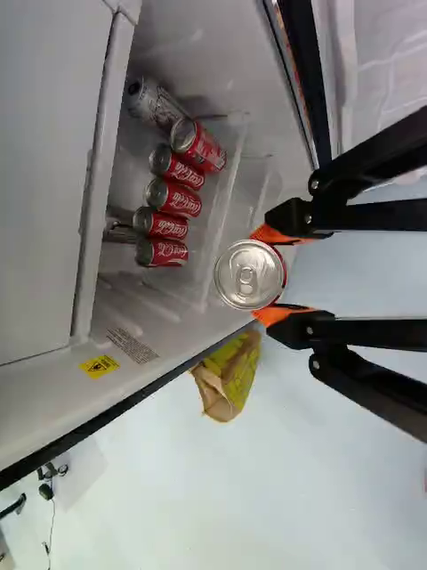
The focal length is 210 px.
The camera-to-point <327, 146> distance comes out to 470 mm.
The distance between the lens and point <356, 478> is 664 mm.
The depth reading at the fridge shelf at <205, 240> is 426 mm.
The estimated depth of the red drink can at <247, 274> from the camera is 175 mm.
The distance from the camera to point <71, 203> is 186 mm.
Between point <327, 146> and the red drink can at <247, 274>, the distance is 463 mm.
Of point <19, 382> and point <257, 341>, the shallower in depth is point <19, 382>.
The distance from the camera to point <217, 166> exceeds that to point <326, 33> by 174 mm.
